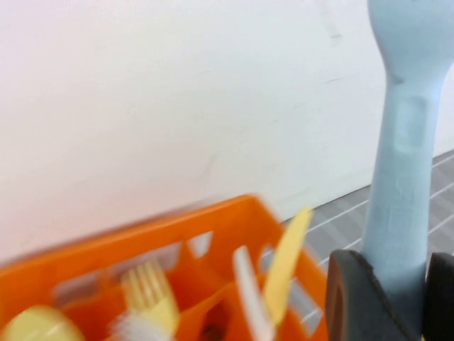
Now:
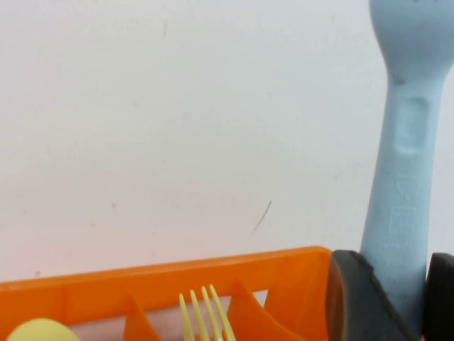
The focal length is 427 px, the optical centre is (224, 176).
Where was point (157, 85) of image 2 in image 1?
[89, 85]
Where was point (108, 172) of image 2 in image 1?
[61, 159]
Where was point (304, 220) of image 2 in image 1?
[244, 157]
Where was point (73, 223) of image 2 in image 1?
[40, 200]
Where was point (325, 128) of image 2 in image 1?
[254, 83]
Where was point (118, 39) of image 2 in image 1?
[46, 58]
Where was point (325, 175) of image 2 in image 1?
[259, 120]
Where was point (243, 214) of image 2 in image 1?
[188, 165]
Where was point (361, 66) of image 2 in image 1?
[282, 25]
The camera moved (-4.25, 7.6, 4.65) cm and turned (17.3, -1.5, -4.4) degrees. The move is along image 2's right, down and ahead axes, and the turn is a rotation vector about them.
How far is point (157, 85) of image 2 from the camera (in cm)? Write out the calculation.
Same point in image 1: (89, 85)
Lens distortion: small
With the camera's turn undone = (89, 85) rotated by (-17.3, 1.5, 4.4) degrees = (106, 206)
Disparity in y = 206 - 85 = 121 px
Pixels from centre = 206 - 176 = 30 px
Depth = (focal length * move down - pixels from centre * move ahead) / disparity = (427 * 7.6 - 30 * 4.65) / 121 = (3245.2 - 139.5) / 121 = 3105.7 / 121 = 25.7 cm
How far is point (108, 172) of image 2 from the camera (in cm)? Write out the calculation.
Same point in image 1: (61, 159)
Lens distortion: small
With the camera's turn undone = (61, 159) rotated by (-17.3, 1.5, 4.4) degrees = (66, 277)
Disparity in y = 277 - 172 = 105 px
Pixels from centre = 277 - 176 = 101 px
Depth = (focal length * move down - pixels from centre * move ahead) / disparity = (427 * 7.6 - 101 * 4.65) / 105 = (3245.2 - 469.65) / 105 = 2775.55 / 105 = 26.4 cm
